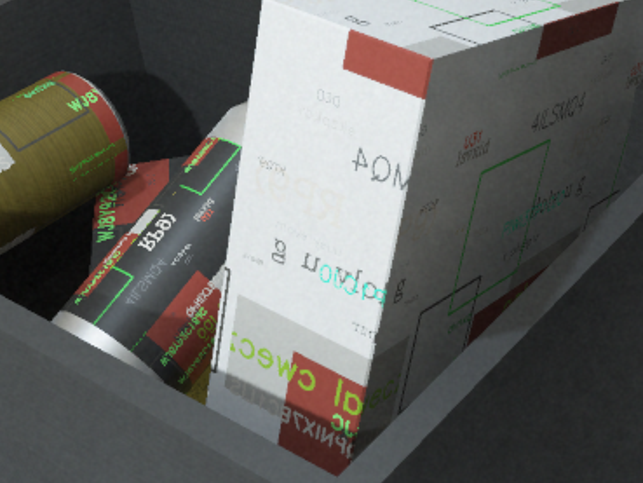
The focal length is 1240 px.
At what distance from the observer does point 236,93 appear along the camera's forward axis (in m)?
0.696

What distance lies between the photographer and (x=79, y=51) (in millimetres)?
700

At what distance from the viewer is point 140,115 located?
2.465ft

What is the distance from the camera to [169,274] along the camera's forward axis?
495 mm

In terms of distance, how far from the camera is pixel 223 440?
37.7cm
